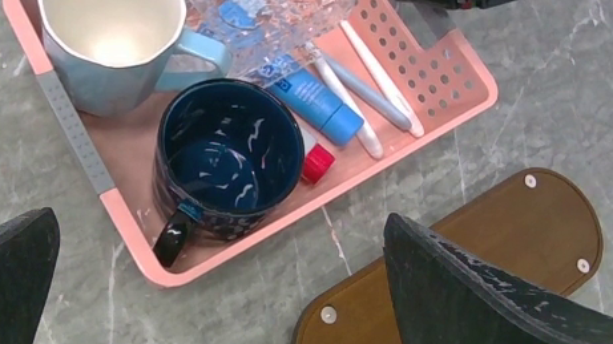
- If the photo were cut along a vertical line running between the small red cap seen at x=318, y=162 and the pale mug seen at x=105, y=21, which piece would hold the pale mug seen at x=105, y=21, the left or right one?
[1] right
[2] left
- [2]
- If each object's y is its pixel distance from the top edge of the image, which is farther from zero, the dark-blue mug seen at x=228, y=161 or the pale mug seen at x=105, y=21?
[1] the pale mug
[2] the dark-blue mug
- [2]
- After mirroring the image left-to-right, would the pale mug seen at x=105, y=21 sit to the right or left of the dark-blue mug seen at x=228, y=161?
[1] left
[2] right
- [2]
- If the small red cap seen at x=318, y=162 slid a bit leftward in the camera's view, would the room between it and the gripper become larger or smaller?
[1] smaller
[2] larger
- [1]
